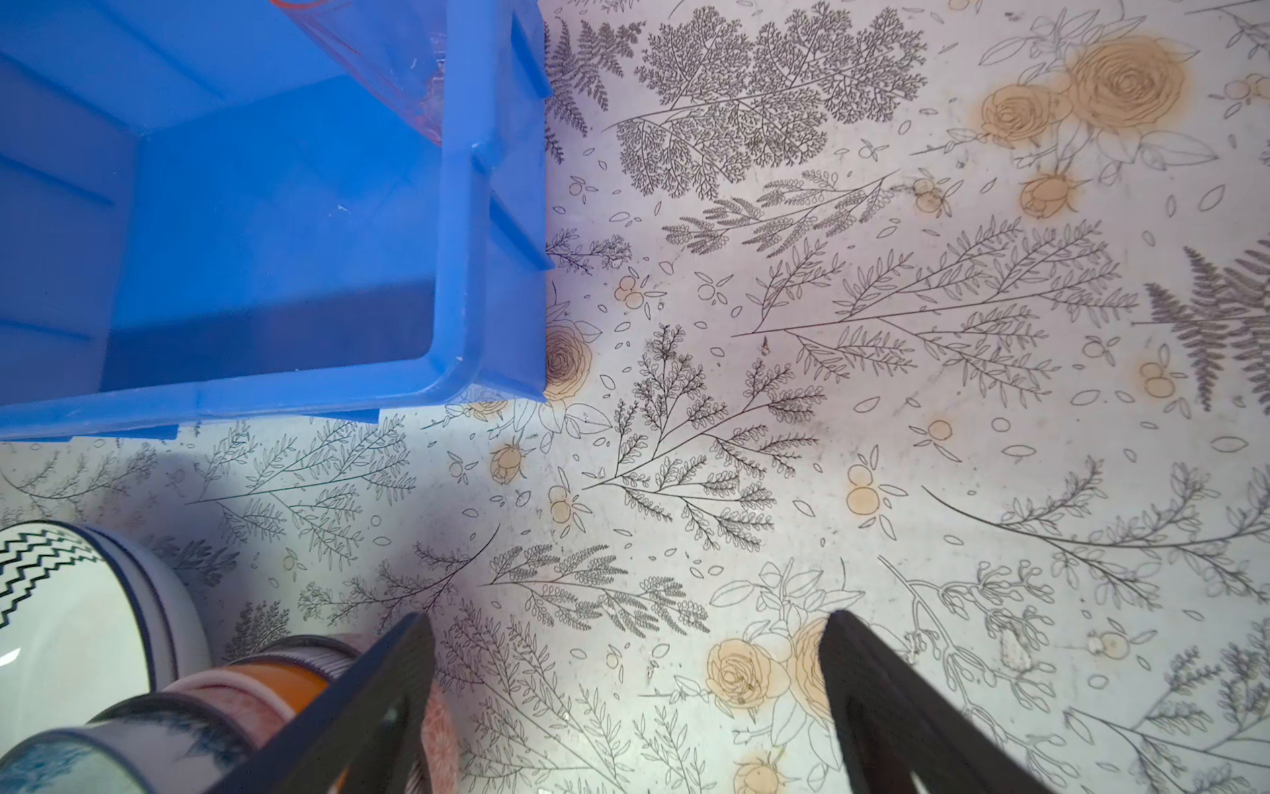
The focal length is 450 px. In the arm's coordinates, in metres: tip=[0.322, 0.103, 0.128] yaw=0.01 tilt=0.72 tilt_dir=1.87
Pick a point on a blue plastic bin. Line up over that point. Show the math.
Blue plastic bin: at (253, 255)
Going straight down, the gripper lands at: (684, 559)
Error right in the picture ≈ -0.276 m
Error up in the picture ≈ 0.175 m
Picture right, in the arm's axes = (cos(yaw), sin(yaw)) = (cos(0.01), sin(0.01)) = (1.000, 0.010)
Picture up, in the arm's axes = (-sin(yaw), cos(yaw)) = (-0.010, 1.000)
Move = error right × picture right + error up × picture up = -0.276 × (1.000, 0.010) + 0.175 × (-0.010, 1.000) = (-0.278, 0.172) m
Goal = tip + move = (0.322, 0.103) + (-0.278, 0.172) = (0.044, 0.275) m
Length of the move = √((-0.278)² + 0.172²) = 0.327 m
Lined up to begin with (within 0.02 m)? 0.327 ≥ 0.02, so no
